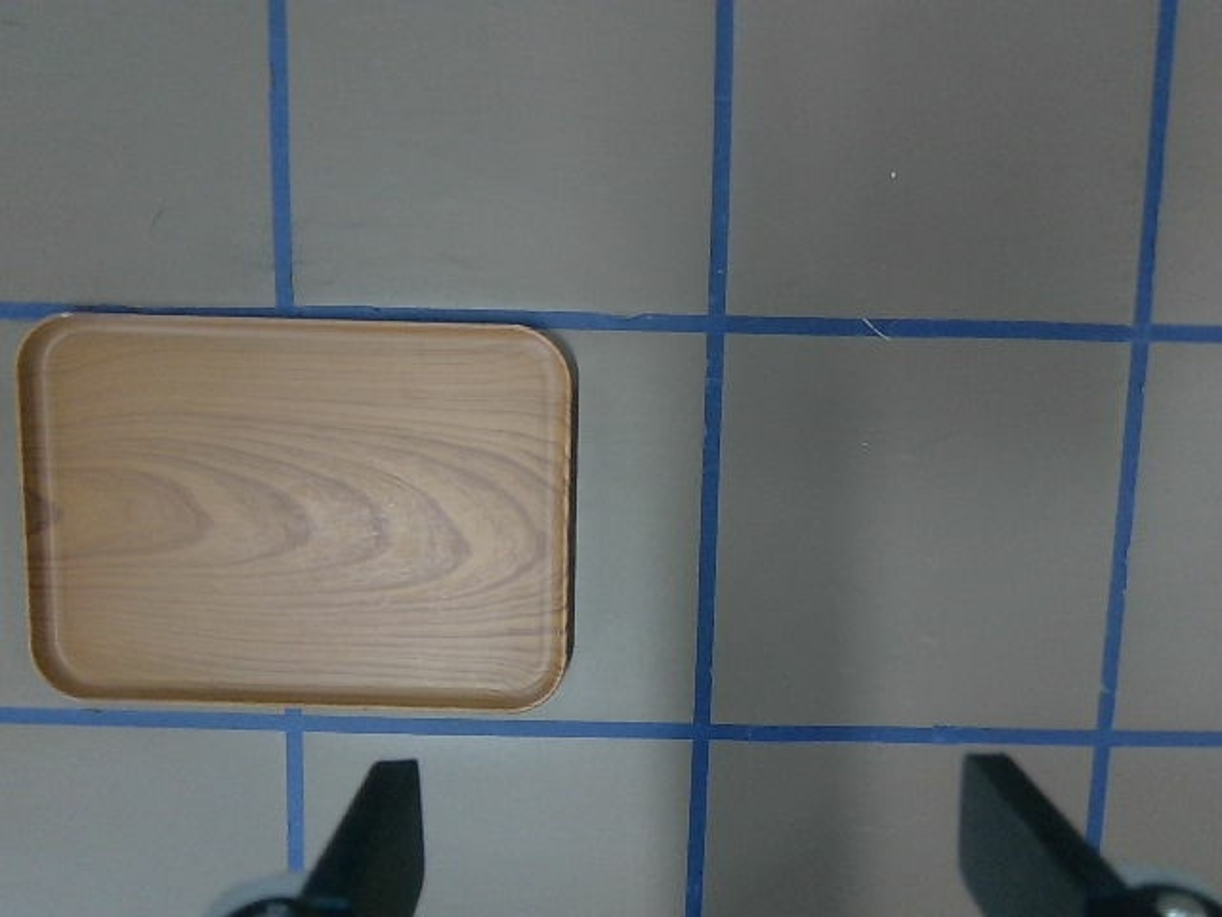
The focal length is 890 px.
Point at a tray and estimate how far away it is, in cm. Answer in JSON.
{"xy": [281, 511], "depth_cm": 51.0}
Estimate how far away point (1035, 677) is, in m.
0.527
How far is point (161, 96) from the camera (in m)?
0.485
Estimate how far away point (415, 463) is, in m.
0.508
